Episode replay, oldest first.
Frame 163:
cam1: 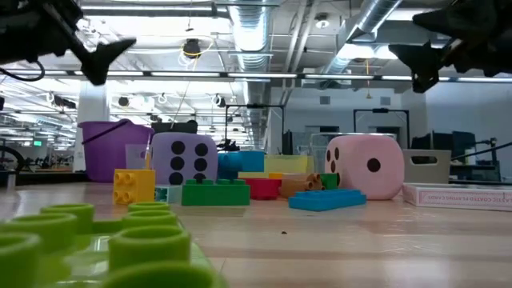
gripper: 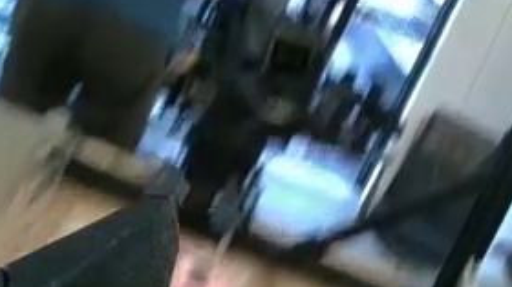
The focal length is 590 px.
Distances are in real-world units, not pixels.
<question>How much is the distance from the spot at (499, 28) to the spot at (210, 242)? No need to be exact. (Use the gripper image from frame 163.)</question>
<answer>About 137in</answer>
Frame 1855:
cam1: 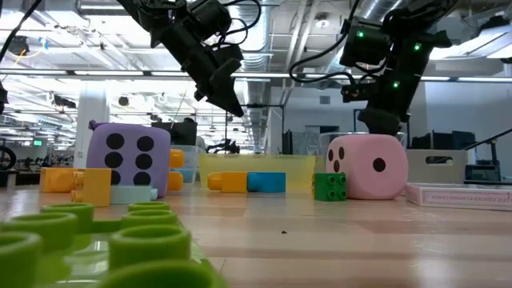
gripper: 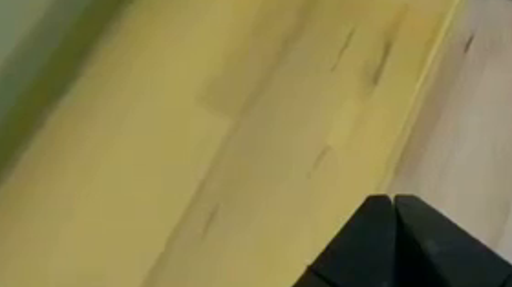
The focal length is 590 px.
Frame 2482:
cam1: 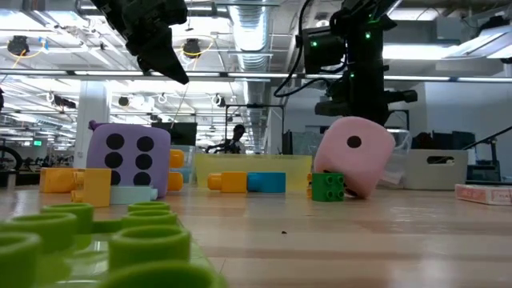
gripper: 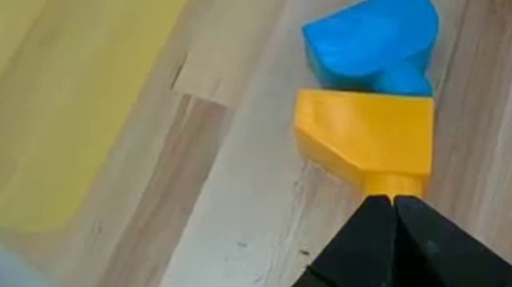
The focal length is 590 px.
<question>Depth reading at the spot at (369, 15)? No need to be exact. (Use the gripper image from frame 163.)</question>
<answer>About 158in</answer>
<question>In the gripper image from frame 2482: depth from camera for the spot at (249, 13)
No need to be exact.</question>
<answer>About 13in</answer>
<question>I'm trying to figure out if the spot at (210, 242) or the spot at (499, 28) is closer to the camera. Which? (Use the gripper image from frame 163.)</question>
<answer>The spot at (210, 242)</answer>
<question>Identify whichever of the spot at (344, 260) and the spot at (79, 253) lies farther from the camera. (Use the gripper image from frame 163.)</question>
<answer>The spot at (344, 260)</answer>
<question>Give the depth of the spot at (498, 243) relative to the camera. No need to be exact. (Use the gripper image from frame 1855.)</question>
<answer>About 9in</answer>
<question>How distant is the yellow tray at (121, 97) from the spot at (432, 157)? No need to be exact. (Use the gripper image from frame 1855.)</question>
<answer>About 6in</answer>
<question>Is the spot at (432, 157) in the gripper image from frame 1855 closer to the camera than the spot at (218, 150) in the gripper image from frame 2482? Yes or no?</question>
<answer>Yes</answer>
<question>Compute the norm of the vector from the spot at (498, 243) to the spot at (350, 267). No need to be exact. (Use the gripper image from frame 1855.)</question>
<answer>About 7in</answer>
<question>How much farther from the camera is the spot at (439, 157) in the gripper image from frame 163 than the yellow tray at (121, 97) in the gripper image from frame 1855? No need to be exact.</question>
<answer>123in</answer>
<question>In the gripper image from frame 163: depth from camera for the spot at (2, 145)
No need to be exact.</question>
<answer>About 24in</answer>
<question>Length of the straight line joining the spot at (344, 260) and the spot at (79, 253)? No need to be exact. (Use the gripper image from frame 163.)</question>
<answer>About 31in</answer>
